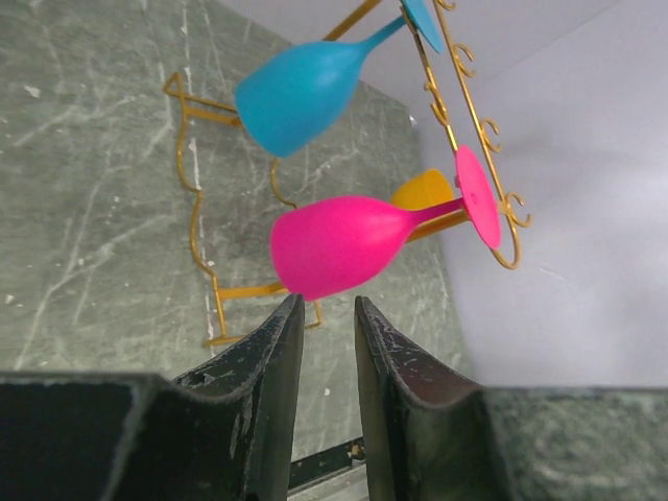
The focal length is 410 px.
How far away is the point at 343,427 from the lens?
0.580 metres

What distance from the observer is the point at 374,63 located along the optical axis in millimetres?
869

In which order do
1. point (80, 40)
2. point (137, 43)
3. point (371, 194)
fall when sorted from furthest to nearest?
point (371, 194)
point (137, 43)
point (80, 40)

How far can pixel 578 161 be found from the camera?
0.791 m

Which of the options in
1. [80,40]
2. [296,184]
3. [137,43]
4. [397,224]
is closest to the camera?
[397,224]

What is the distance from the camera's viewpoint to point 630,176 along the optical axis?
73.0 cm

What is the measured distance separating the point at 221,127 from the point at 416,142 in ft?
1.882

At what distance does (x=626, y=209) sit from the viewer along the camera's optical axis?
0.731 meters

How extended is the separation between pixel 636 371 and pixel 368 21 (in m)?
0.793

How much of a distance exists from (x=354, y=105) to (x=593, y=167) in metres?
0.484

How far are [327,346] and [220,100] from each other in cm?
39.5

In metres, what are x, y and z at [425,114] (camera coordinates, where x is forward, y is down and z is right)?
(1.055, -0.361, 0.239)

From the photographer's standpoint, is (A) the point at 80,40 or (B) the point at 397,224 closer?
(B) the point at 397,224

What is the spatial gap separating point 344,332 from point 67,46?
514 mm

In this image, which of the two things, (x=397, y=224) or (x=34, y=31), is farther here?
(x=34, y=31)

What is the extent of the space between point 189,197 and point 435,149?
2.286ft

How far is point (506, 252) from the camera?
0.876 metres

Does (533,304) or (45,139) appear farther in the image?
(533,304)

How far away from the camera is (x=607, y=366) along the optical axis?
28.98 inches

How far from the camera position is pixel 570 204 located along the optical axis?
2.611ft

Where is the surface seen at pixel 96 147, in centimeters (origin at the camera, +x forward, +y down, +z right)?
(45.1, -11.8, -26.4)

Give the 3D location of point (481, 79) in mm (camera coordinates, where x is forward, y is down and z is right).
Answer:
(933, -400, 343)

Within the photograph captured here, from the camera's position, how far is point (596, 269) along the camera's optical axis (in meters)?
0.758
